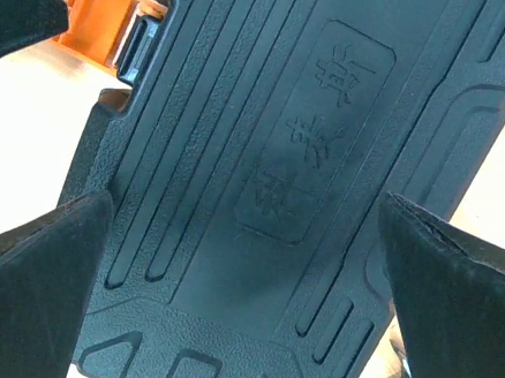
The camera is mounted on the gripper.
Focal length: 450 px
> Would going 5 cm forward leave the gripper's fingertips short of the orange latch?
yes
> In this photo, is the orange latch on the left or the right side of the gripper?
left
